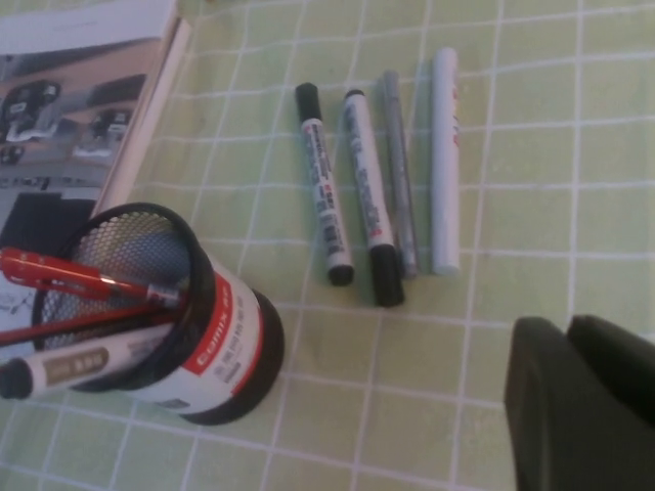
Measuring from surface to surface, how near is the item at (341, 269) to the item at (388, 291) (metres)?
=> about 0.010 m
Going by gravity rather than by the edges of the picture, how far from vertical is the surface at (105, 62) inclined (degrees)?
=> about 89 degrees
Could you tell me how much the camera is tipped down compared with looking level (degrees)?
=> about 56 degrees
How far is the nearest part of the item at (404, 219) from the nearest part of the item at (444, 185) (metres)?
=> about 0.009 m
